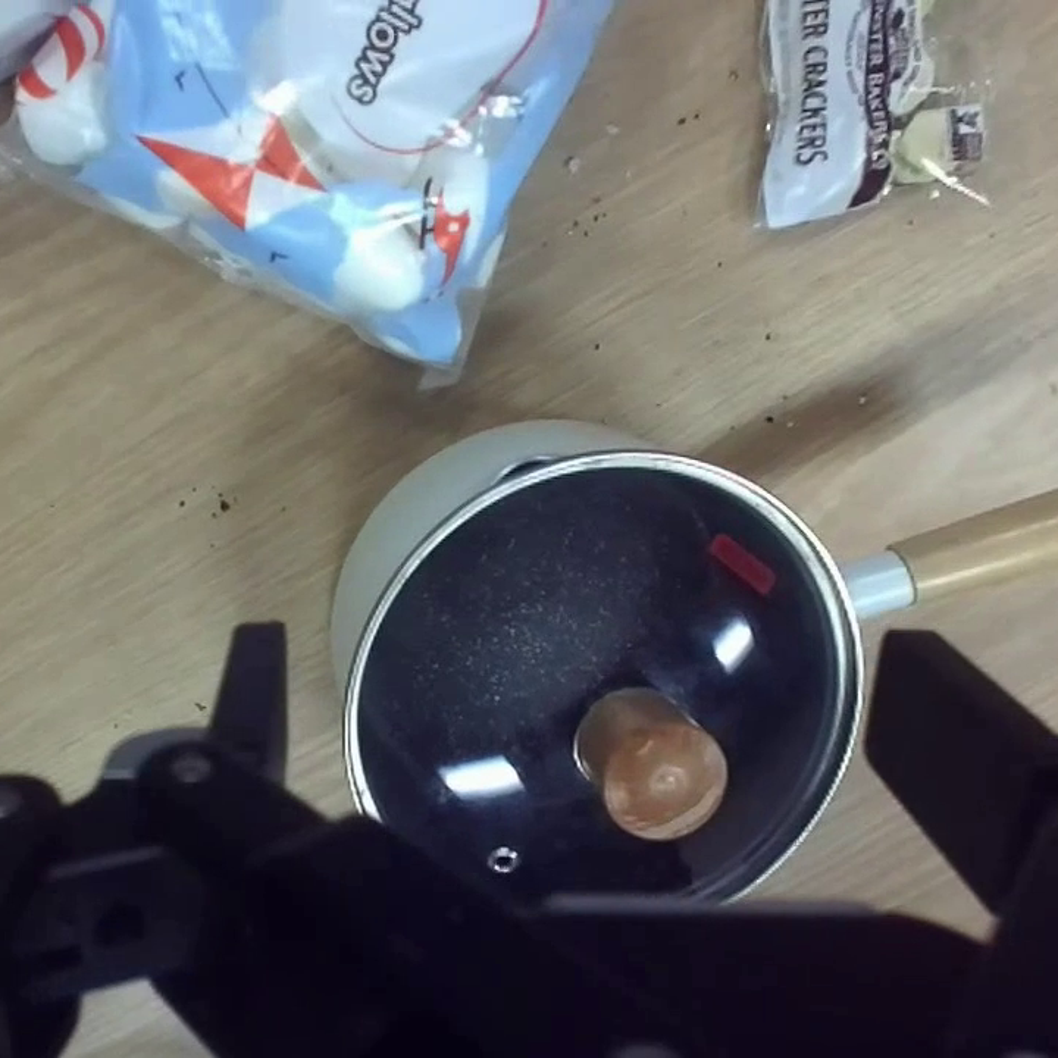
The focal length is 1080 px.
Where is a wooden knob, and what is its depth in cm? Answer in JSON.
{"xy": [661, 775], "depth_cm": 29.1}
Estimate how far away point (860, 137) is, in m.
0.360
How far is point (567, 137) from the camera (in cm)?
38.1
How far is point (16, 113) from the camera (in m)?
0.310
